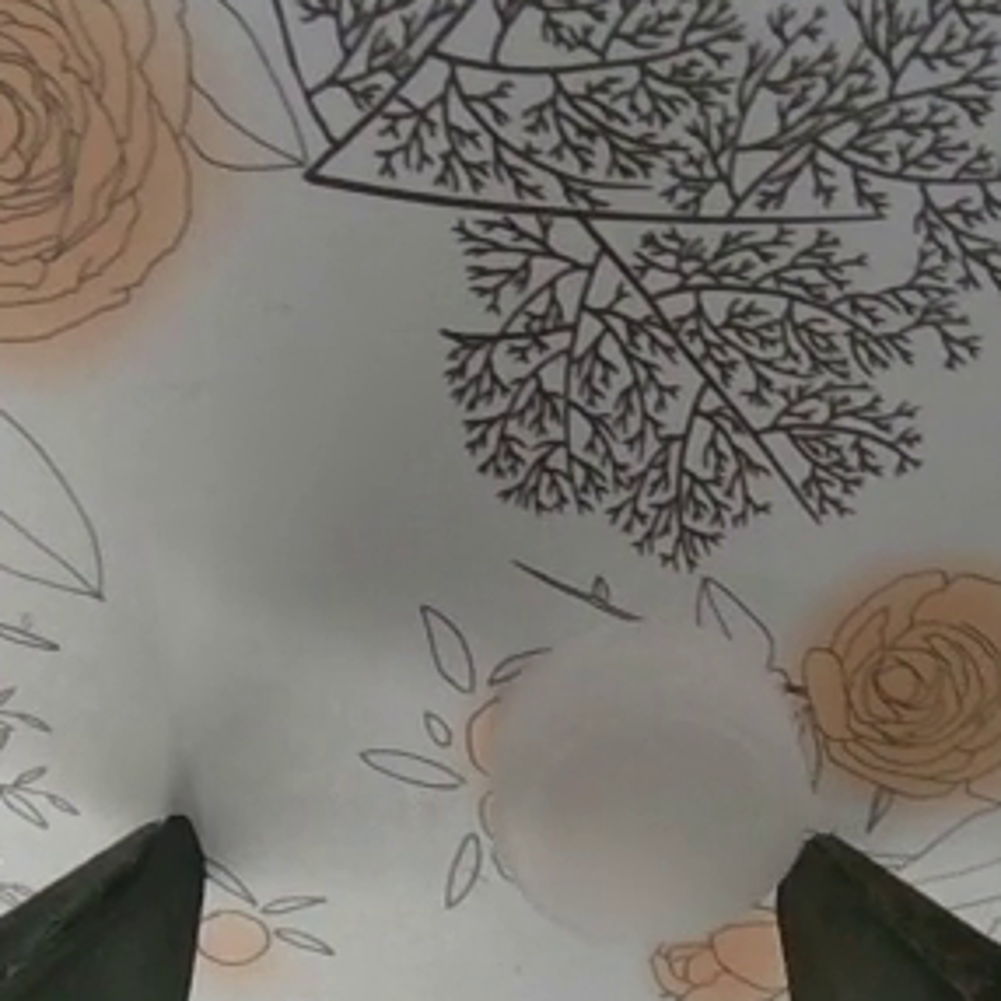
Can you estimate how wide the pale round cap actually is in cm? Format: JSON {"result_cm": 3.5}
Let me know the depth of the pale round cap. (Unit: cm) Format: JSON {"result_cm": 14.9}
